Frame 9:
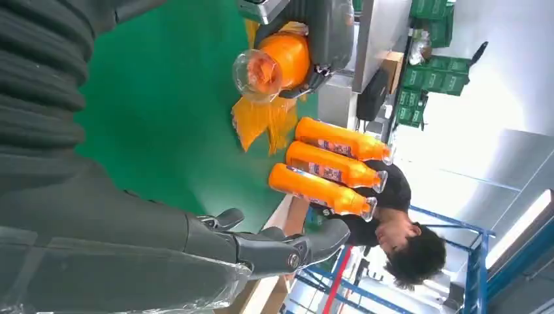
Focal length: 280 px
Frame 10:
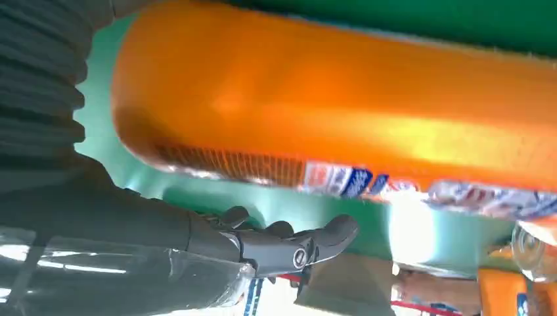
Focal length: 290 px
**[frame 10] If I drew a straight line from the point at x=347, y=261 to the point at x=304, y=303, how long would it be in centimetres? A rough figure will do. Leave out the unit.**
21

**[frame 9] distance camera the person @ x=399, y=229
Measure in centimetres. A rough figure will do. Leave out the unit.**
113

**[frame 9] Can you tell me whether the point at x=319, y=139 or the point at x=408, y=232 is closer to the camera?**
point at x=319, y=139

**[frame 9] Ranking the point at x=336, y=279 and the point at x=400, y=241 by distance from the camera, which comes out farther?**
point at x=336, y=279

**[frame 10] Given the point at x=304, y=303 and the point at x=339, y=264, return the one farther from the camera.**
point at x=339, y=264

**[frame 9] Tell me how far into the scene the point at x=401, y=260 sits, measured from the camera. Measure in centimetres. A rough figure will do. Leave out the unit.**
107

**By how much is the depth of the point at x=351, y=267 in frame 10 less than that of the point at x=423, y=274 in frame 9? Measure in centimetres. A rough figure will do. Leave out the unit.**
30

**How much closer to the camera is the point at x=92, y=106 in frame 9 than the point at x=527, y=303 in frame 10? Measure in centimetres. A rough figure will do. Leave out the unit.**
20

